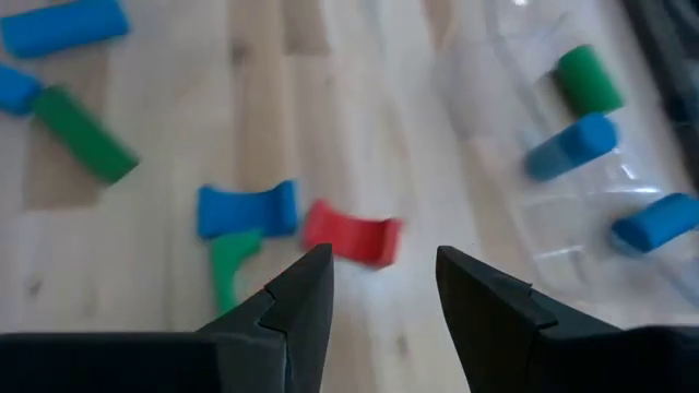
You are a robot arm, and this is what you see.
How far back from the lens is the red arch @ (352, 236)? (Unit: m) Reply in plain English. Measured from the camera, the red arch @ (352, 236) is 0.244 meters away.
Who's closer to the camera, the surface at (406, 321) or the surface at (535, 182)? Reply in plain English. For the surface at (406, 321) versus the surface at (535, 182), closer to the camera is the surface at (406, 321).
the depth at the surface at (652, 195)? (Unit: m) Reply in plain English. The surface at (652, 195) appears at a camera distance of 0.312 meters.
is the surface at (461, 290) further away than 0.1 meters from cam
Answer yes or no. no
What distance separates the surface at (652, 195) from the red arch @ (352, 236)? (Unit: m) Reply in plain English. A straight line from the surface at (652, 195) to the red arch @ (352, 236) would be 0.277 meters long.
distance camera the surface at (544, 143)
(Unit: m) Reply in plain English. The image puts the surface at (544, 143) at a depth of 0.280 meters.
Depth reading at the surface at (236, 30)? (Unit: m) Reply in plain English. The camera depth at the surface at (236, 30) is 0.288 meters.
